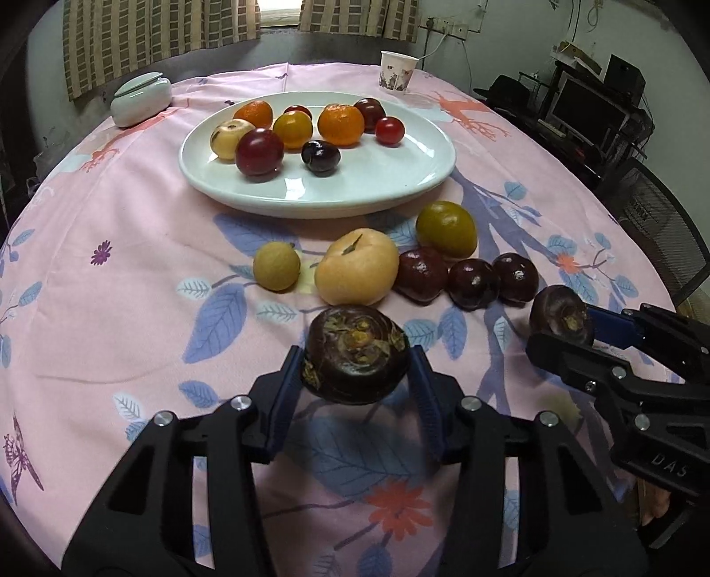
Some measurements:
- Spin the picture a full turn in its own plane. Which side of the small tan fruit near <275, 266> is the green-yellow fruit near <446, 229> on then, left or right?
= right
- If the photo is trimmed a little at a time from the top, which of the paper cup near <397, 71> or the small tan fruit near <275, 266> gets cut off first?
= the paper cup
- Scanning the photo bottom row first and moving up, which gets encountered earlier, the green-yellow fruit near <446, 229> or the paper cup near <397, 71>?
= the green-yellow fruit
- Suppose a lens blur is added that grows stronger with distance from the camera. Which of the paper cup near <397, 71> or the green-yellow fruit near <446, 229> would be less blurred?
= the green-yellow fruit
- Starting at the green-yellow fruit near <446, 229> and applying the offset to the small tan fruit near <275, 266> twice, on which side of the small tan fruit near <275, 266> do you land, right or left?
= left
